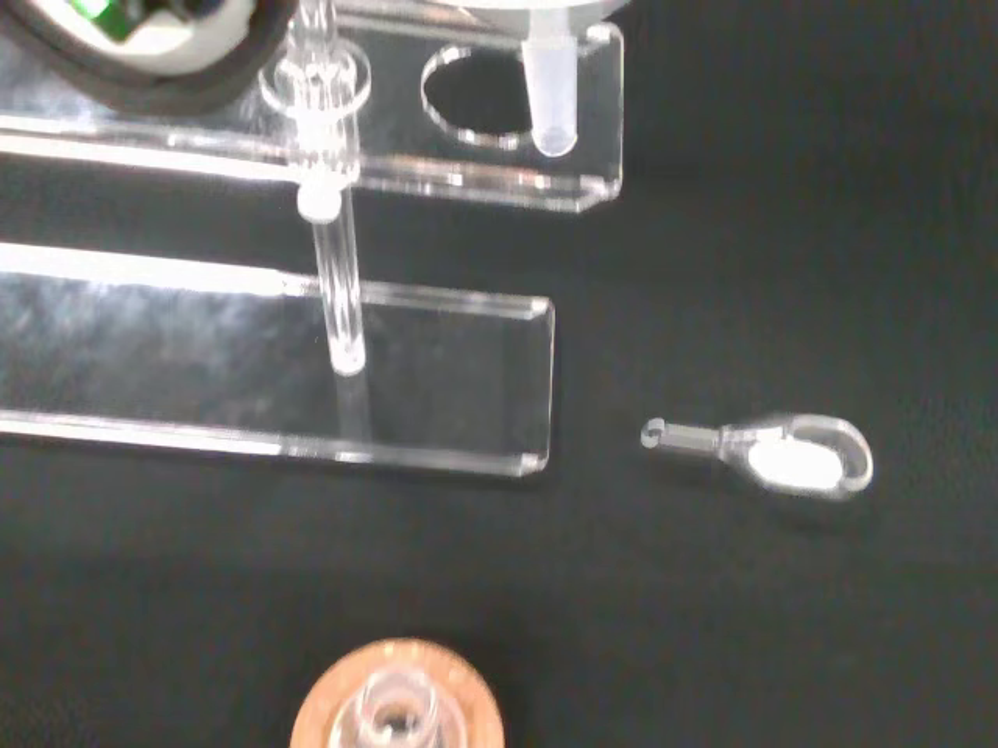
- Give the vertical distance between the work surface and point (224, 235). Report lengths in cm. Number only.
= 0.0
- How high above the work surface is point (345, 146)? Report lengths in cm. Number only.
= 18.3
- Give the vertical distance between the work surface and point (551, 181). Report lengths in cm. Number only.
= 18.4
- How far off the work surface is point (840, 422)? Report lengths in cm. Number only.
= 1.7
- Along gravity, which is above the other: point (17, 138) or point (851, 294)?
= point (17, 138)
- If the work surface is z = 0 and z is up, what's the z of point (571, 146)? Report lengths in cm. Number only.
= 18.8
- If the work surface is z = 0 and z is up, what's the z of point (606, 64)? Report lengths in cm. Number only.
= 18.6
